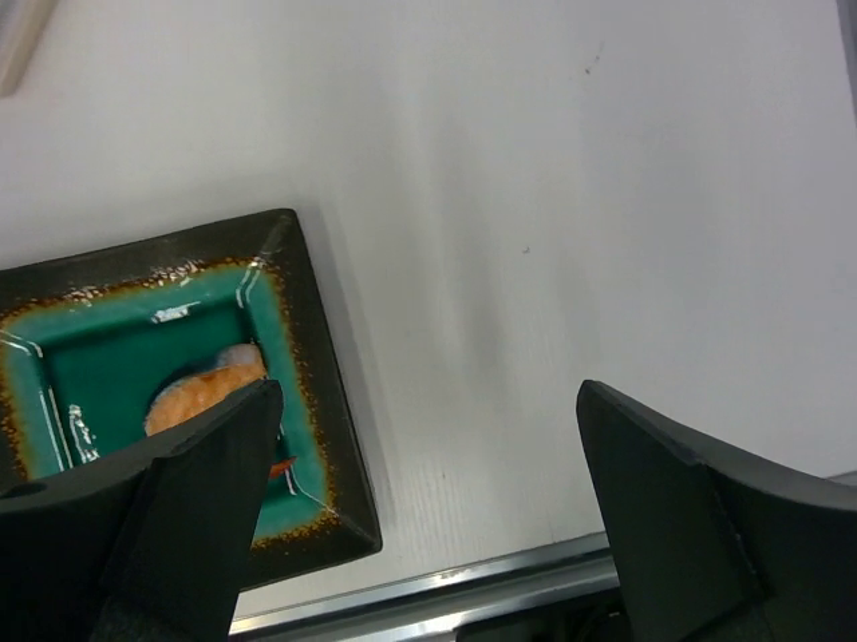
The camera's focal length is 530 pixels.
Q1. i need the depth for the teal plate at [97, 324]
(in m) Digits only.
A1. 0.294

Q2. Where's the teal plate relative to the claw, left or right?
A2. left

